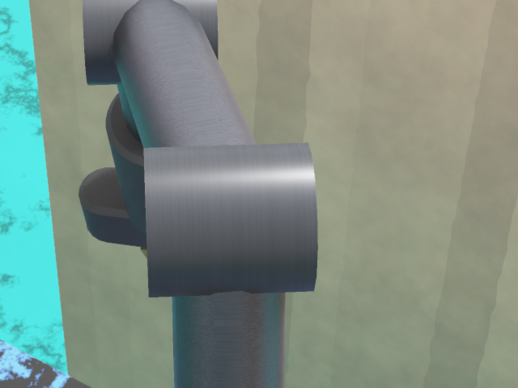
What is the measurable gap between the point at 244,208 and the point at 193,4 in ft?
0.59

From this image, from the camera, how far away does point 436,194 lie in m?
1.09

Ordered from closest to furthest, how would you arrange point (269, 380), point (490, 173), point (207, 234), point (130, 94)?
point (207, 234), point (269, 380), point (130, 94), point (490, 173)

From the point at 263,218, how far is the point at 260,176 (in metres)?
0.02

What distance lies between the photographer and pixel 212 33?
70.7cm

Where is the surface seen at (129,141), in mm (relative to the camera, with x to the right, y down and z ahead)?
(-65, -26, 781)

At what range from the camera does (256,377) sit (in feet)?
1.94

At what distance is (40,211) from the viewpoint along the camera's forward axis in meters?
2.09

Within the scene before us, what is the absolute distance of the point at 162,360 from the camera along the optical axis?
1.45 m

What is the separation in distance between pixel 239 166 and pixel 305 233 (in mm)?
34

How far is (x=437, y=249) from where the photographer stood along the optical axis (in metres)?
1.13

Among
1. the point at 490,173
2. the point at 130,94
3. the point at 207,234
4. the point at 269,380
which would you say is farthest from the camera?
the point at 490,173

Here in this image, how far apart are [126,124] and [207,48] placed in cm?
12.0

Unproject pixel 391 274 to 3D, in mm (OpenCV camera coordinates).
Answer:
(101, 61, 1181)

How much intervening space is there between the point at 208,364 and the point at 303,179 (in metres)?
0.08

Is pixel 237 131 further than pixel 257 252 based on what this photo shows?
Yes

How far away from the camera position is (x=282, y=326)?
59.7cm

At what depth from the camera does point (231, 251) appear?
1.815 feet

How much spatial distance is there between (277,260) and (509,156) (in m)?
0.51

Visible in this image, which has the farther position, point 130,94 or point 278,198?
point 130,94

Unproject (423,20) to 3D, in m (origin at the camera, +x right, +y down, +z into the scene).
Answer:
(0.106, -0.111, 0.995)

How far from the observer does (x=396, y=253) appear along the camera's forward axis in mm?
1161
